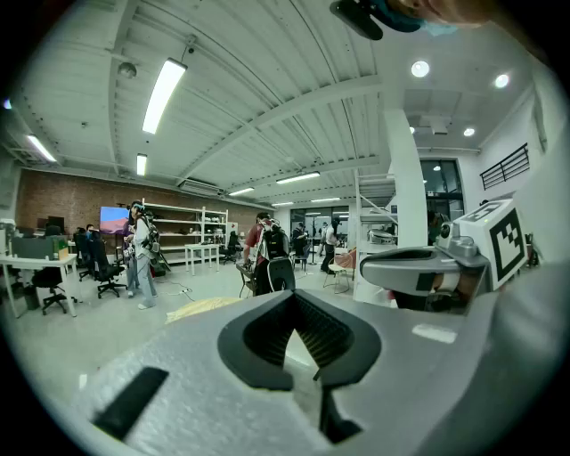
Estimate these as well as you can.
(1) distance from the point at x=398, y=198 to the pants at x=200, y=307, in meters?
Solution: 1.95 metres.
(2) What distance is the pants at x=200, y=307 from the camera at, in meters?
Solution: 0.71 metres.
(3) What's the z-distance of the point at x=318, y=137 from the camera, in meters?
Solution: 2.16 metres.
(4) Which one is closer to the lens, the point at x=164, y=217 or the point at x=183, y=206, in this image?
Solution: The point at x=164, y=217.
